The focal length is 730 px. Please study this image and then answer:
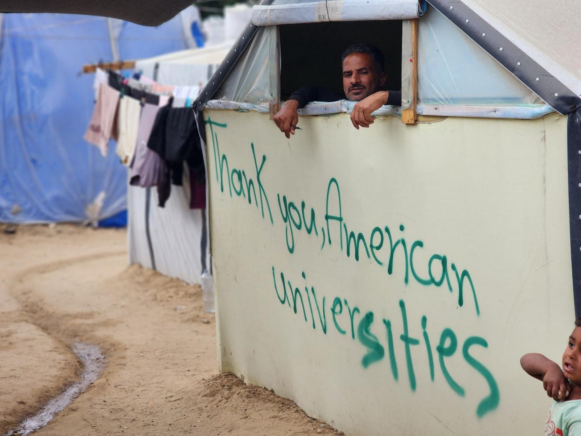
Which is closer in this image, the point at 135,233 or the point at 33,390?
the point at 33,390

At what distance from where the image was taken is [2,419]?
4982 millimetres

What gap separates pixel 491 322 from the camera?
3040 millimetres

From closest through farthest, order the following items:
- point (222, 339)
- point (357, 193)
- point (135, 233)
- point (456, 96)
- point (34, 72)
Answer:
1. point (456, 96)
2. point (357, 193)
3. point (222, 339)
4. point (135, 233)
5. point (34, 72)

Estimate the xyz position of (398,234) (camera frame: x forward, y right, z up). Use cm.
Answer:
(353, 52, -8)

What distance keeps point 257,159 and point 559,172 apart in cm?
232

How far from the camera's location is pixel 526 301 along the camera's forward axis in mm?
2864

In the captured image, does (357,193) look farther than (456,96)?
Yes

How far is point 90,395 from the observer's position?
558 centimetres

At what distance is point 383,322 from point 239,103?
1768 mm

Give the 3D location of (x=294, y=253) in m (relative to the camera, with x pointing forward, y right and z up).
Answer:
(4.38, 0.02, -0.22)

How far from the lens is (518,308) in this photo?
2905mm

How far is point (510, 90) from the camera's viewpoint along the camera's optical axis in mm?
2839

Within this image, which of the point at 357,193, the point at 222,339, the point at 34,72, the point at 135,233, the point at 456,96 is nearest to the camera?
the point at 456,96

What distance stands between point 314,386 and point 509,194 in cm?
199

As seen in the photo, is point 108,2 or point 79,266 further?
point 79,266

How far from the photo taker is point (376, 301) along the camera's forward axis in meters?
3.73

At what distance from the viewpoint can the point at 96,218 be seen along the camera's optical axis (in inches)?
575

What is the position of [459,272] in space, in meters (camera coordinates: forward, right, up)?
(3.17, 0.74, -0.24)

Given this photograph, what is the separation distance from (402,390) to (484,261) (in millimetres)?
925

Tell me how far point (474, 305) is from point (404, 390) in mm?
720

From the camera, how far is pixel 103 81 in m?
10.0

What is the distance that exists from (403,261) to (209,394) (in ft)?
7.16
